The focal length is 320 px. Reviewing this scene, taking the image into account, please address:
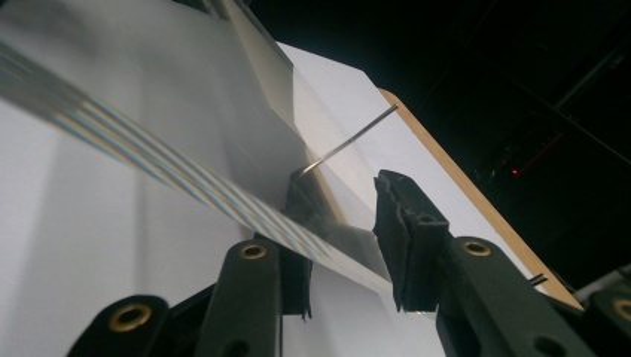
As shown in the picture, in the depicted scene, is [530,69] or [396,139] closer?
[396,139]

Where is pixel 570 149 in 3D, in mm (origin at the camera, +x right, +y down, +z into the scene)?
(1261, -142, 1583)

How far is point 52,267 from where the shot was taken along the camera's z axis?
0.154m

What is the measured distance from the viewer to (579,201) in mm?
1469

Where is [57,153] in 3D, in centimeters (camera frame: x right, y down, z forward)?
(-15.9, -1.5, 19.9)

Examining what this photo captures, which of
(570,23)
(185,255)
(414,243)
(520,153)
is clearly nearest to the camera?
(414,243)

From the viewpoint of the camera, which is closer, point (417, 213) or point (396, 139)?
point (417, 213)

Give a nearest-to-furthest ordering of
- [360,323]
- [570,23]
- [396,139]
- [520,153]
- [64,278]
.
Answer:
[64,278] → [360,323] → [396,139] → [570,23] → [520,153]

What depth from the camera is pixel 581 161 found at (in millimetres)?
1519

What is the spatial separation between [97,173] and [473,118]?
5.534 ft

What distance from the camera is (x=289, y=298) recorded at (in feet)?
0.251

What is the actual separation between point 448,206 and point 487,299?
361 millimetres

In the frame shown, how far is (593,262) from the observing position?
1500 mm

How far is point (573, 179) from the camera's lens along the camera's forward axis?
59.93 inches

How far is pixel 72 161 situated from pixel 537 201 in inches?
76.01

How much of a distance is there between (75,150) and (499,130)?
171.0 cm

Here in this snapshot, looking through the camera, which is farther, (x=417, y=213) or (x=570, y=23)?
(x=570, y=23)

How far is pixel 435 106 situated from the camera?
5.122ft

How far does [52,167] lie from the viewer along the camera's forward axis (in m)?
0.191

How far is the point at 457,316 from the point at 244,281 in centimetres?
4.4

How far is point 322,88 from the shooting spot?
1.565 feet

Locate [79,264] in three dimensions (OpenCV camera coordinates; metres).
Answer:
(-0.118, 0.043, 0.160)
